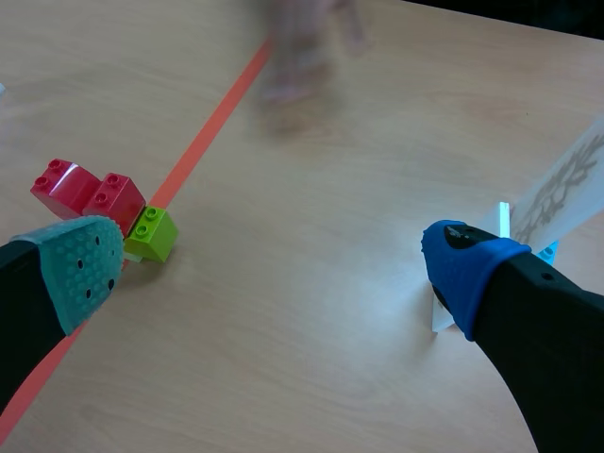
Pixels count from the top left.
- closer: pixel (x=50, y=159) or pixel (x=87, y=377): Pixel (x=87, y=377).
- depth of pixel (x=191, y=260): 0.34 metres.
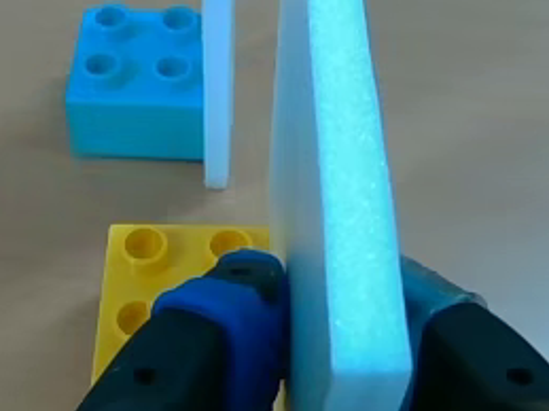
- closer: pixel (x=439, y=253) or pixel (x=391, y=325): Pixel (x=391, y=325).
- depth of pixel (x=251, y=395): 0.11 metres.
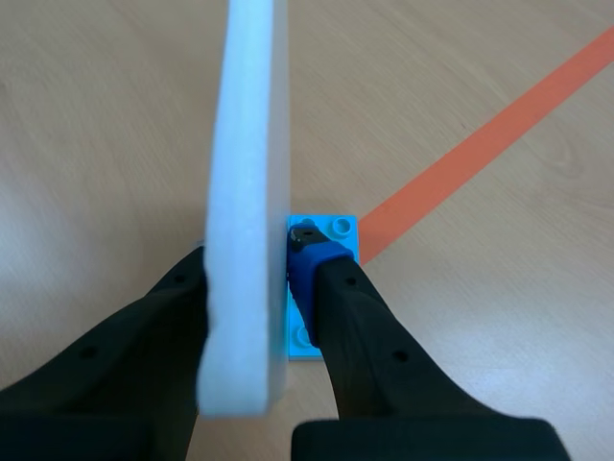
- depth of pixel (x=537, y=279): 0.19 metres.
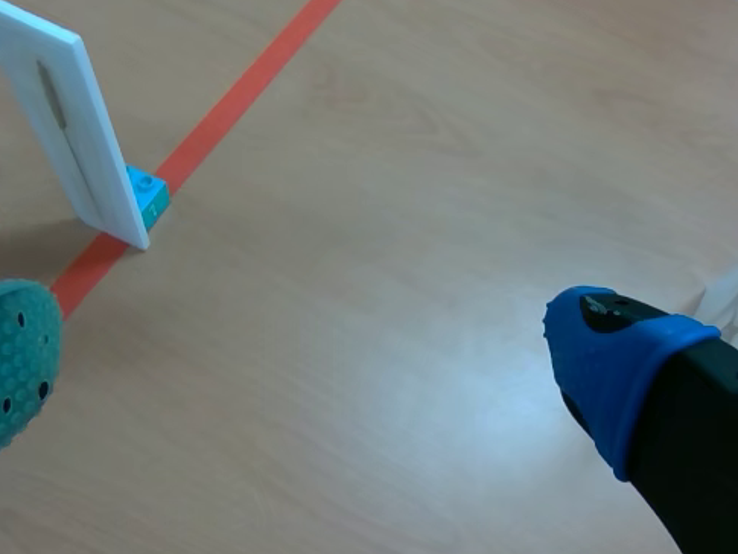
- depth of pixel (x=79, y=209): 0.35 metres.
